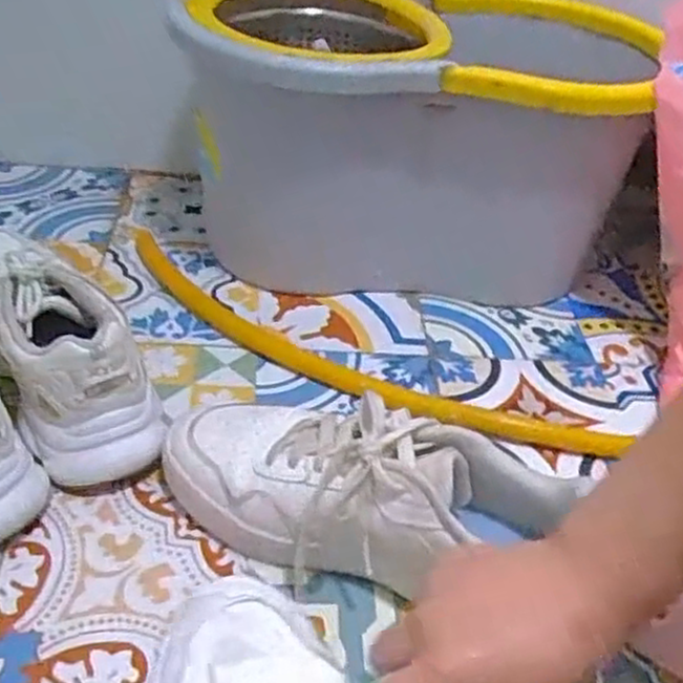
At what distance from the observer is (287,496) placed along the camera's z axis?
0.475 m

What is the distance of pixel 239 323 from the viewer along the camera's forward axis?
0.681 m

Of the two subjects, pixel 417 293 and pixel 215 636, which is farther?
pixel 417 293

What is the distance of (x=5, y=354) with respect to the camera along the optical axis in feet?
1.719

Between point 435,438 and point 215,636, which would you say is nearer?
point 215,636

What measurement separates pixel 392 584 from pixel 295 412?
12.7cm

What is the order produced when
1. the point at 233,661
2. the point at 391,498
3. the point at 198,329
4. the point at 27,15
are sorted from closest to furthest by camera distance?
the point at 233,661 < the point at 391,498 < the point at 198,329 < the point at 27,15

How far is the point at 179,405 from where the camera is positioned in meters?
0.609

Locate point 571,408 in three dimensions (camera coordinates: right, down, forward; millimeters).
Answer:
(187, 55, 648)

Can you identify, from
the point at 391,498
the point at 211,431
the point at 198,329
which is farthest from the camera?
the point at 198,329

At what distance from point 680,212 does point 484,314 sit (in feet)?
0.612

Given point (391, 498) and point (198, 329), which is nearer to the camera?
point (391, 498)

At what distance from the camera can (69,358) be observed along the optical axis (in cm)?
49.2

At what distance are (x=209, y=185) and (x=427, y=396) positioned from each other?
10.21 inches

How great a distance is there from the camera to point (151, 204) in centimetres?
81.9

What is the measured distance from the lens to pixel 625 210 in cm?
80.5

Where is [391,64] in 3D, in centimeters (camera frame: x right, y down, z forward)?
(3.8, -20.6, 58.4)

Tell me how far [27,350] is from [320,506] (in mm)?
216

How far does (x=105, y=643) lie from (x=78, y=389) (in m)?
0.153

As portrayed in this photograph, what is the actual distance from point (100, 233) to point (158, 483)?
1.067ft

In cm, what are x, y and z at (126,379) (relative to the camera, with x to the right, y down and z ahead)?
(-14.1, 2.5, 51.8)

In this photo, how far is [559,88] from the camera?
58.3 centimetres

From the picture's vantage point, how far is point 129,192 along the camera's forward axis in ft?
2.744
